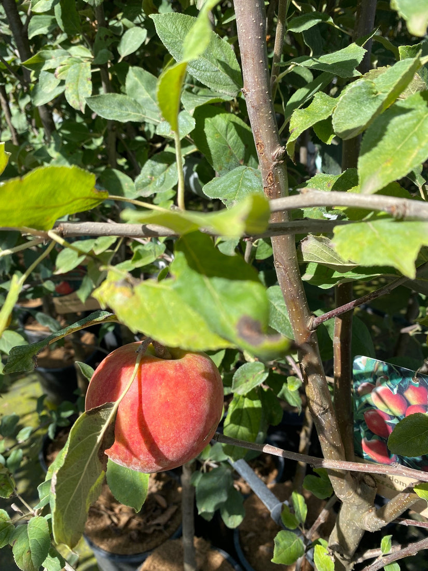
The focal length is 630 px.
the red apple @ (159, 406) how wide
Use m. Measured across, the red apple @ (159, 406) comes to 0.071m.
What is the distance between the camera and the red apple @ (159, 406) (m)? The camera sees the red apple @ (159, 406) at a depth of 0.330m.
